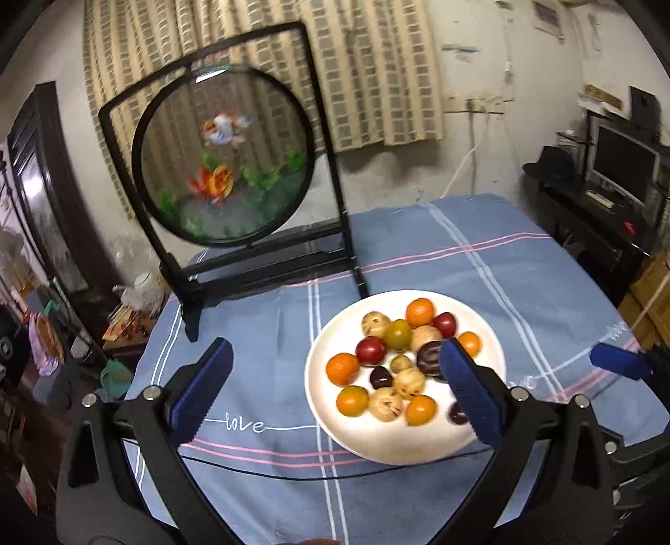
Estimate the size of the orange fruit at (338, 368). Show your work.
Real size ≈ 4.0 cm
Endpoints: (326, 365), (358, 373)
Size in pixels = √((358 - 326)² + (373 - 365)²) = 33 px
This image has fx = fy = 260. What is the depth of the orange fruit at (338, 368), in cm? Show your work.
Distance = focal length × real size / size in pixels = 260 × 4.0 / 33 = 31.5 cm
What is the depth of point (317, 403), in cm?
27.4
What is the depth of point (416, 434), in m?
0.237
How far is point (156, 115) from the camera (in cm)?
26.4
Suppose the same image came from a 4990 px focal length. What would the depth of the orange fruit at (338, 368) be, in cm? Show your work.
Distance = focal length × real size / size in pixels = 4990 × 4.0 / 33 = 604.8 cm
